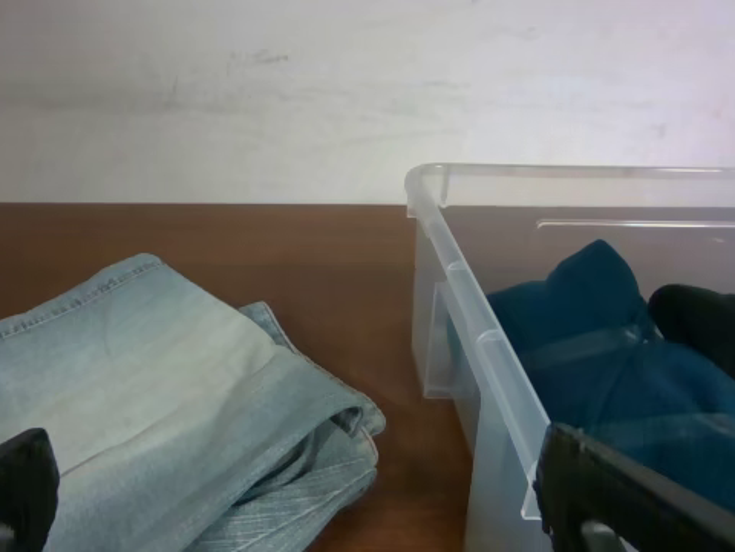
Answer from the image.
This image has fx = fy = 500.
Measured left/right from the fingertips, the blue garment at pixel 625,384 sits 6.3 in to the right.
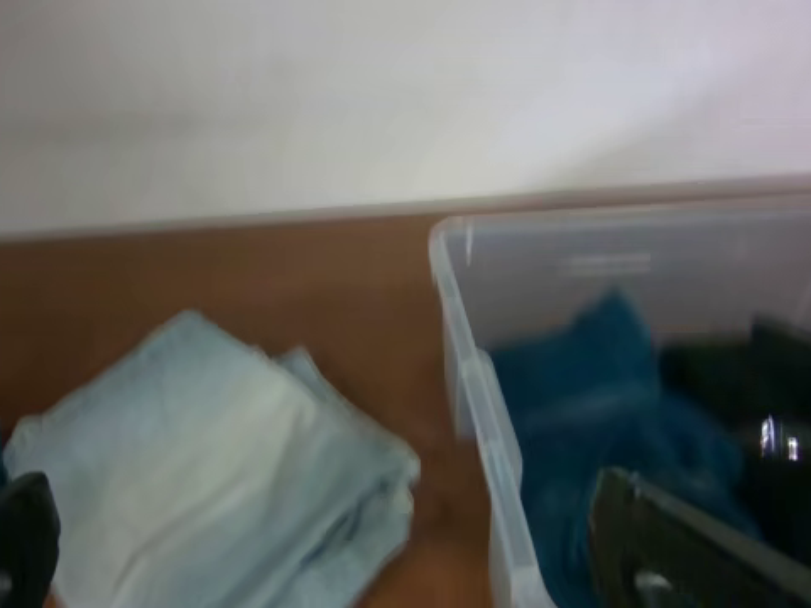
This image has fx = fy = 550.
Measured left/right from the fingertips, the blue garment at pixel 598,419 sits 6.3 in to the right.
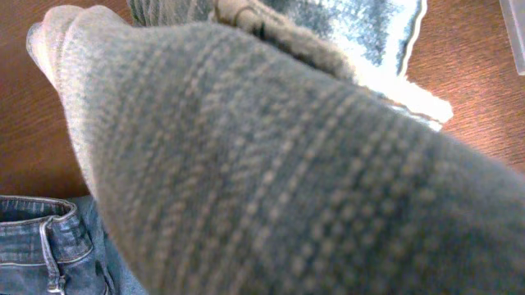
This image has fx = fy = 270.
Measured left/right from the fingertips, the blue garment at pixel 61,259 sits 6.6 in to the left.
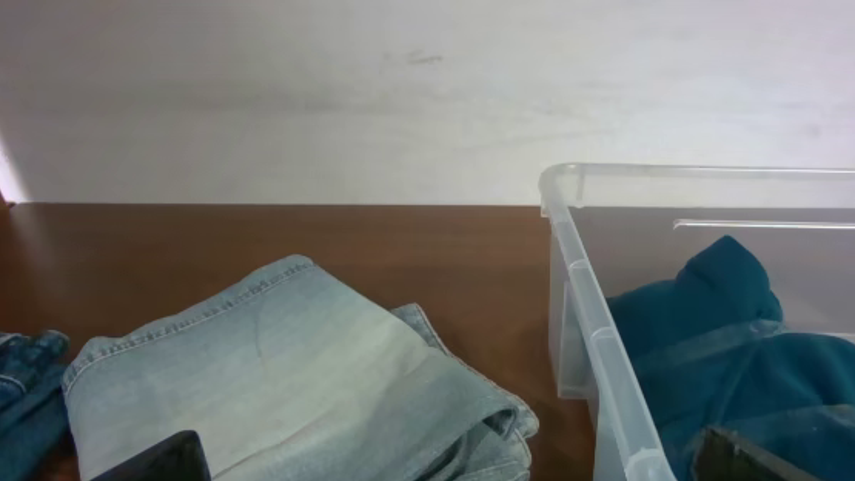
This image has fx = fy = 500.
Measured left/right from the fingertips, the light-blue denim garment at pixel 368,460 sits 1.6 in to the left.
